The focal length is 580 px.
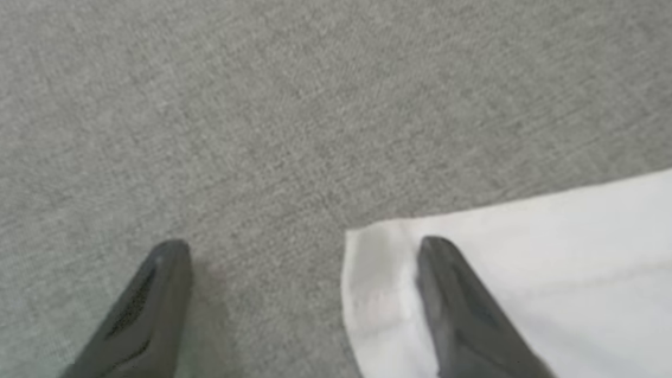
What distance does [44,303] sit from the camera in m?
0.10

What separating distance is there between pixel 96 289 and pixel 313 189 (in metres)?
0.05

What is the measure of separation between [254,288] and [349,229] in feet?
0.07

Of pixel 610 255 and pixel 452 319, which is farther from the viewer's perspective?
pixel 610 255

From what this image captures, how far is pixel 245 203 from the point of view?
0.12 metres

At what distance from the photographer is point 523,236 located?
11.0cm

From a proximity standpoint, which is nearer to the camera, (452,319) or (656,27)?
(452,319)

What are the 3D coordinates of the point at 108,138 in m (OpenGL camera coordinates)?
(-0.048, 0.011, -0.121)

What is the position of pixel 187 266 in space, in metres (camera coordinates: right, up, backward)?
(-0.026, -0.014, -0.102)

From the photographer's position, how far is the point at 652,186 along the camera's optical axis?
0.11 metres

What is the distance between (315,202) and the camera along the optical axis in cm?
11.4

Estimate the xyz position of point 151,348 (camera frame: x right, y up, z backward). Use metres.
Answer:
(-0.026, -0.022, -0.078)

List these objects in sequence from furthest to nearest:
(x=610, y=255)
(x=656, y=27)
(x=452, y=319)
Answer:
(x=656, y=27) → (x=610, y=255) → (x=452, y=319)

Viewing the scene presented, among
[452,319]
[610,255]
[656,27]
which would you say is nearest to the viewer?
[452,319]

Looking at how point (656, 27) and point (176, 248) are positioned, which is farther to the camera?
point (656, 27)

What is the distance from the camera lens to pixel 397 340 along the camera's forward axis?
0.10 metres

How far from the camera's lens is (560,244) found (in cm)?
10.8

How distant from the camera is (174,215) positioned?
114mm

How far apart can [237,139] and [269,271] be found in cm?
3.0

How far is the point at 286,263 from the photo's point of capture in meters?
0.11

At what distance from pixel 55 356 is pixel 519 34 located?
0.372 ft

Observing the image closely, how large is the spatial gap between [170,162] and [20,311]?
4.0 cm

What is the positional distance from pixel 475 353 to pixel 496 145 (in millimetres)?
51
